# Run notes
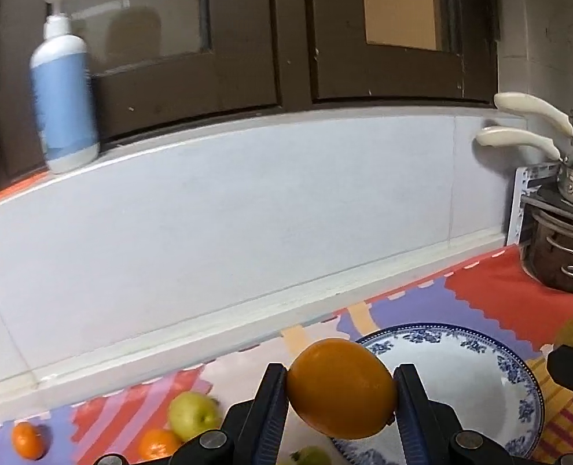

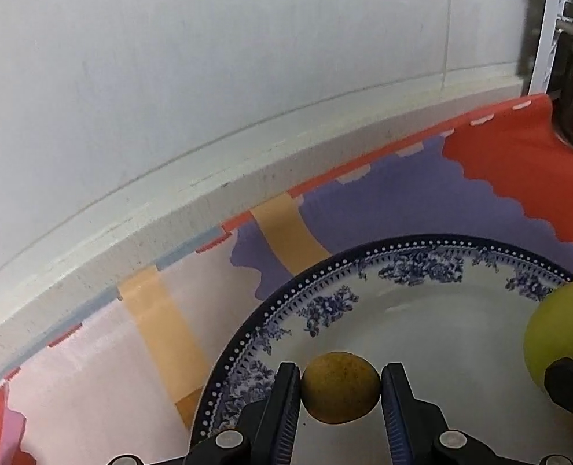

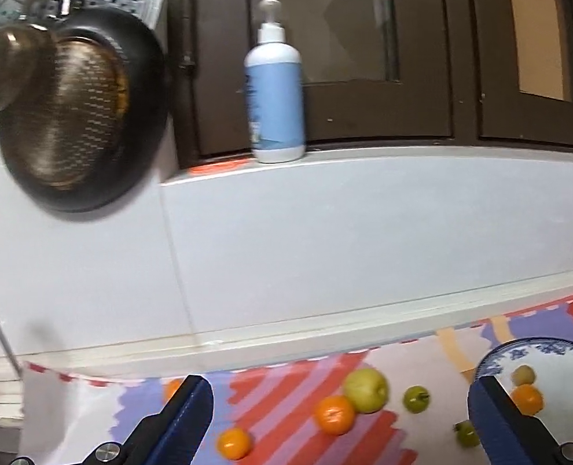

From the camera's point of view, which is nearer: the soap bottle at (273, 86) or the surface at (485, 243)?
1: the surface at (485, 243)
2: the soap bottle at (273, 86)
2
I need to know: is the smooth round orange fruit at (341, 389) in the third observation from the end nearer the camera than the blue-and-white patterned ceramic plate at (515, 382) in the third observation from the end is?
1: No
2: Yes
2
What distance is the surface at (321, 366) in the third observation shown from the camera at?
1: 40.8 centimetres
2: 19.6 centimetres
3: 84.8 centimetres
1
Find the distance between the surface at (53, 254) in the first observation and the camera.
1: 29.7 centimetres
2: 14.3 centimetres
1
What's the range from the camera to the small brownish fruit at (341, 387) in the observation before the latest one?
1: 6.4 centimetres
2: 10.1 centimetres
2
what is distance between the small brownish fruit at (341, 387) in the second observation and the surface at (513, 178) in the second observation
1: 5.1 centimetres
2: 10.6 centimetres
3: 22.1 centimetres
3
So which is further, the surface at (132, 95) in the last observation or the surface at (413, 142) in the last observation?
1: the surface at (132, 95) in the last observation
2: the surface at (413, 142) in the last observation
2
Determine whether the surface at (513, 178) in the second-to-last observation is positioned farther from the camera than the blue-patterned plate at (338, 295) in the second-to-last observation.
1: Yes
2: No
1
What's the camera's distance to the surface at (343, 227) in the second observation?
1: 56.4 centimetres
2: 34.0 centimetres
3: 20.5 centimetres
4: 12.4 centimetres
3
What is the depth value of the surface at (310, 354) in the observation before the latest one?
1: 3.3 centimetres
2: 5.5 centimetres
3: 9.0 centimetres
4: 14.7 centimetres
4
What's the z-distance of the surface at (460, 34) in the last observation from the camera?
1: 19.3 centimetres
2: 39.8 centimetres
2
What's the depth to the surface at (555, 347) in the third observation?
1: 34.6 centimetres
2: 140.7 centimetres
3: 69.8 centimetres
1
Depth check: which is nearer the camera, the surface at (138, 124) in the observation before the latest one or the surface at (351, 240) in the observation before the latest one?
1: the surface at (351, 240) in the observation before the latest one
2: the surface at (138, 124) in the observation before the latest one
2
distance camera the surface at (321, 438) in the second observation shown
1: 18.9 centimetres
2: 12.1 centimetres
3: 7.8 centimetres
2
